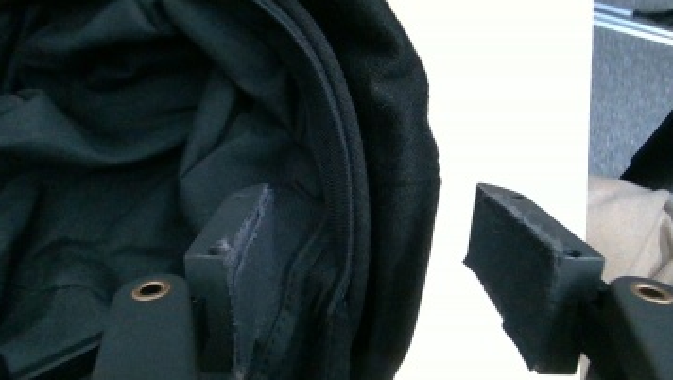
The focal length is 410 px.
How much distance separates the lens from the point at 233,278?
74 millimetres

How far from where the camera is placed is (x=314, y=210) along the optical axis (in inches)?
5.55

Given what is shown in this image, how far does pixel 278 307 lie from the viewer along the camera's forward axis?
100 millimetres

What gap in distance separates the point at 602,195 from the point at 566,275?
0.286 meters

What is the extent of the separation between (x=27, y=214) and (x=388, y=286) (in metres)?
0.149

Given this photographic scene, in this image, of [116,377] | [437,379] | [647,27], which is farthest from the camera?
[647,27]

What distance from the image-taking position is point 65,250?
17.1 centimetres

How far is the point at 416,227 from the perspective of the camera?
122mm

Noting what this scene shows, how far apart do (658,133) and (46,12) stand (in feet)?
1.568

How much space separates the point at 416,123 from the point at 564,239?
0.057 metres

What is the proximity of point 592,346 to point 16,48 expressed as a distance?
0.211 m

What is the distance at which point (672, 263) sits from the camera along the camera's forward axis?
299 millimetres

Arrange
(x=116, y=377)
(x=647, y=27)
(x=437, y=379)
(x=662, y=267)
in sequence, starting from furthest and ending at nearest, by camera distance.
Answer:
(x=647, y=27)
(x=662, y=267)
(x=437, y=379)
(x=116, y=377)

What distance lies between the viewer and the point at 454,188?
0.219 metres

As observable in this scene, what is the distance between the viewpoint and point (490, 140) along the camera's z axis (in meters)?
0.233

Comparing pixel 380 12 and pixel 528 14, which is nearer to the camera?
pixel 380 12

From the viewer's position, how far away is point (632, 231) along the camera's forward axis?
11.79 inches

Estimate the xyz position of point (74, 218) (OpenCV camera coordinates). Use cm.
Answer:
(-11.1, 1.2, 17.3)

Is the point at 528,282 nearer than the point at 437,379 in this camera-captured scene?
Yes

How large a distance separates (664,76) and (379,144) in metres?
1.181

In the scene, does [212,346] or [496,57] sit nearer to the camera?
[212,346]

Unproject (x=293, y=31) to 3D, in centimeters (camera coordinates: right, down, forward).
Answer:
(-1.3, -4.8, 12.4)

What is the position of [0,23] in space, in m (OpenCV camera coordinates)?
(-0.126, -0.062, 0.152)
